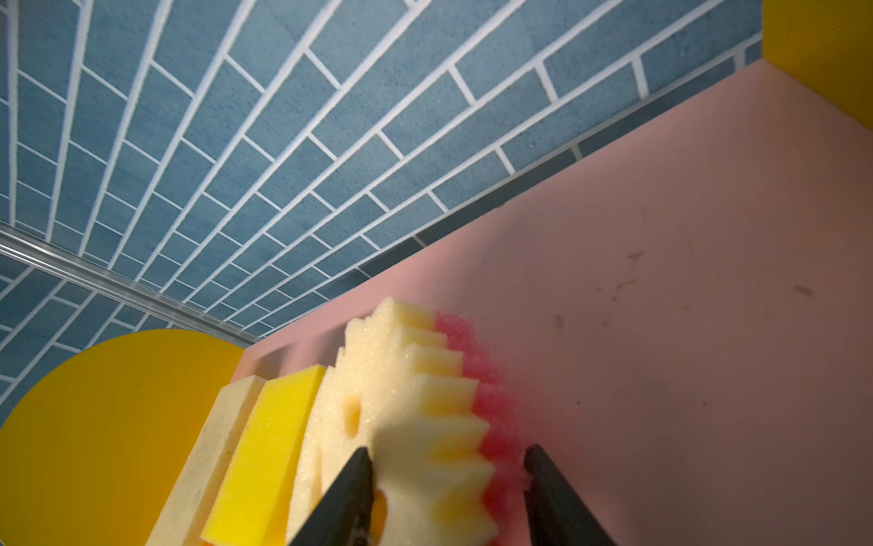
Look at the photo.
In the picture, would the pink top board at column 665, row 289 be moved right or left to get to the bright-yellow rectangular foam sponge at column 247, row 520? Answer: left
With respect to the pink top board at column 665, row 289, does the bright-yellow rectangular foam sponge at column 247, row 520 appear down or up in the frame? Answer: down
